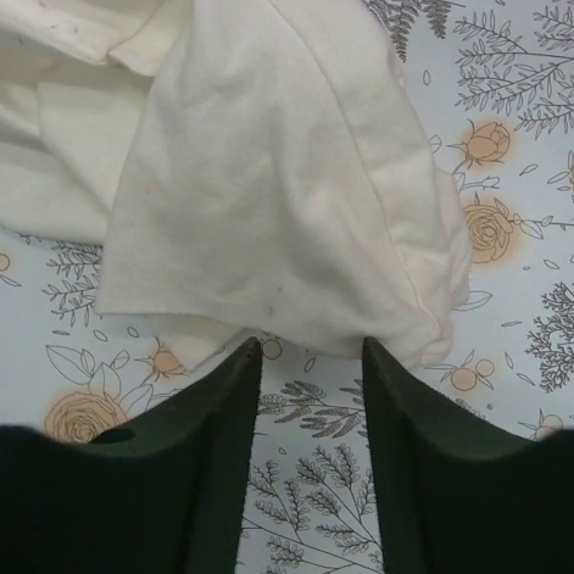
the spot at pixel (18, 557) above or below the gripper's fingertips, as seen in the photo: Below.
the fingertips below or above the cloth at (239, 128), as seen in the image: Below.
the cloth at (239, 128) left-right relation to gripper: Left.
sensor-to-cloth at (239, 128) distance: 15.0 centimeters.
